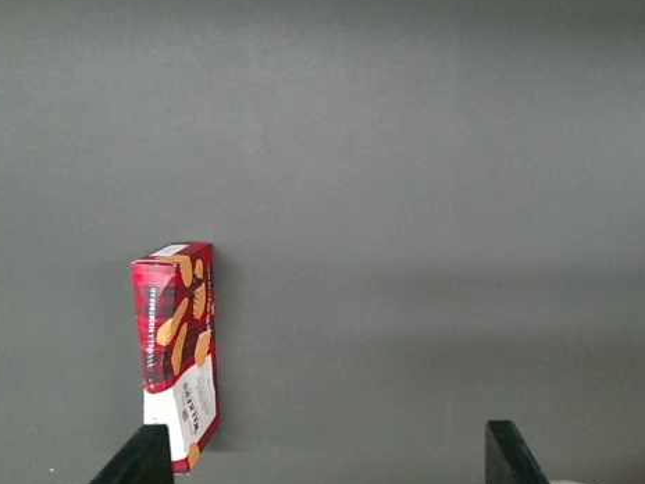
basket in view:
false
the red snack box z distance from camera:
19.4 inches
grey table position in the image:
(444, 162)
